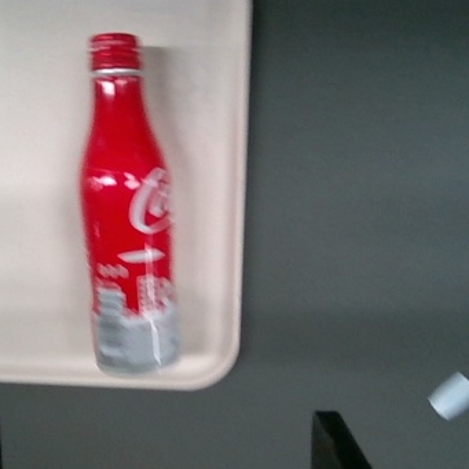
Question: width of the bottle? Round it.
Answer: 5 centimeters.

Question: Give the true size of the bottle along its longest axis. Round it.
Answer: 19 centimeters.

